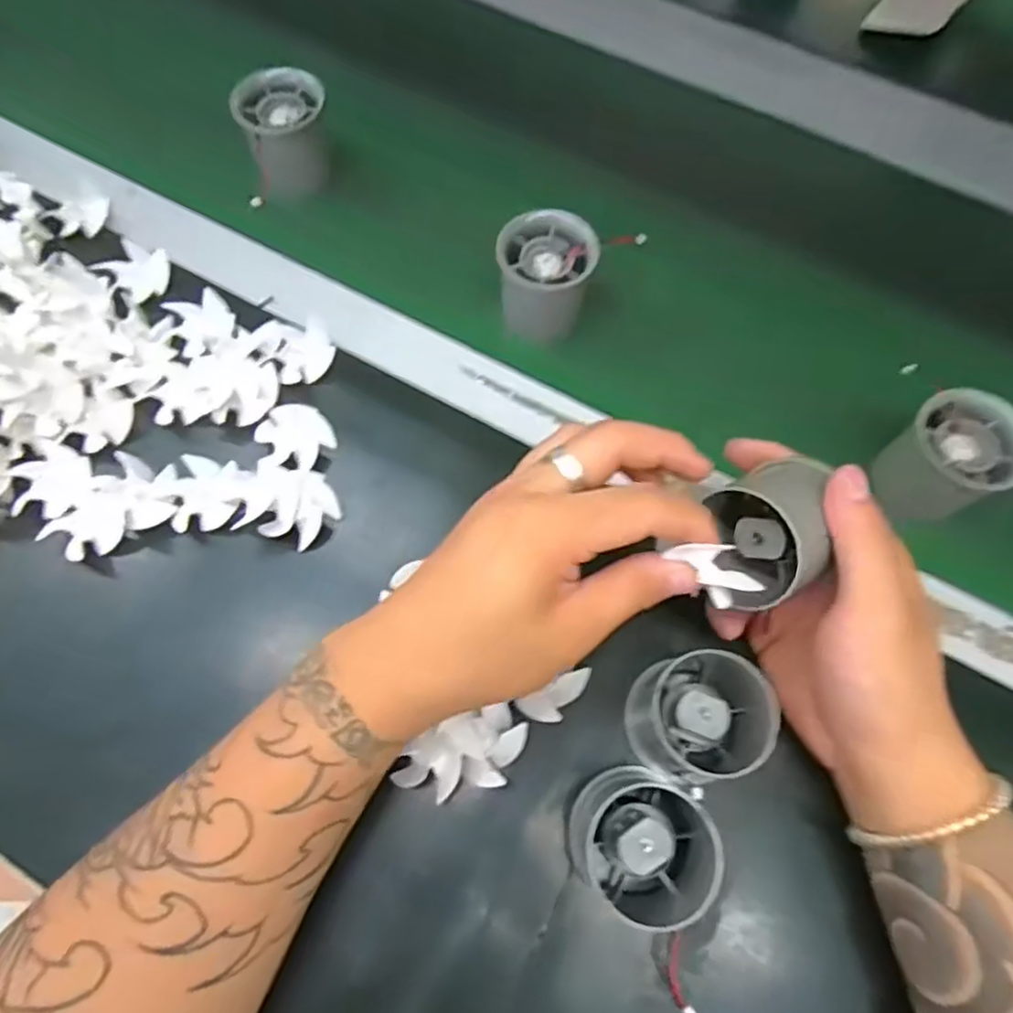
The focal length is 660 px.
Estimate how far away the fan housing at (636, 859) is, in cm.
28.3
